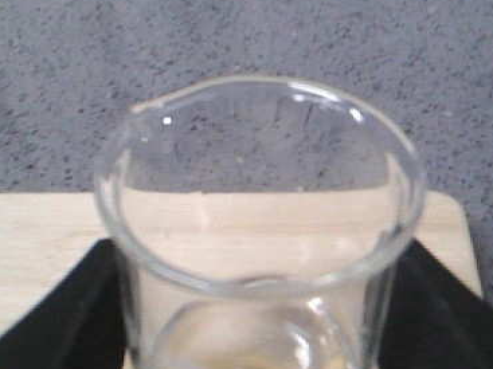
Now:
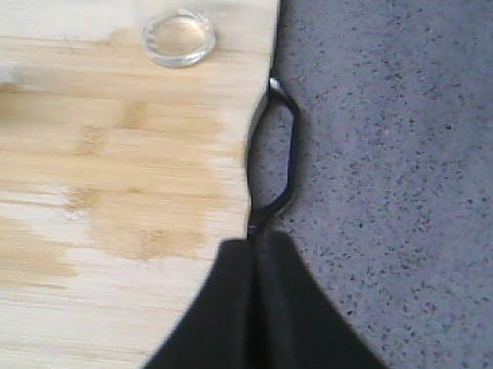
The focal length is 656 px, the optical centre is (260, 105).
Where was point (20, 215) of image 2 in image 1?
out of view
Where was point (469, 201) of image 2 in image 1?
out of view
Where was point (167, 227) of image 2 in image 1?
out of view
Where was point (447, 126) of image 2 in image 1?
out of view
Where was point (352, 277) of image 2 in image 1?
out of view
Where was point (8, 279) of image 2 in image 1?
out of view
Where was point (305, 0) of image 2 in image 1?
out of view
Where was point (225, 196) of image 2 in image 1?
out of view
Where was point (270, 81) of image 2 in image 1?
out of view
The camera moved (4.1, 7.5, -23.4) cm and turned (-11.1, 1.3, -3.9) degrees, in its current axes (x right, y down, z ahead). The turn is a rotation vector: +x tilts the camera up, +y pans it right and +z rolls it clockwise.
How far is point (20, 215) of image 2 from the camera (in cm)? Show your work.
Match in image 1: out of view, so can't triangulate
Depth by eye ≈ 32.0 cm
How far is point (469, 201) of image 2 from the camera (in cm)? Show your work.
Match in image 1: out of view, so can't triangulate
Depth by eye ≈ 34.0 cm
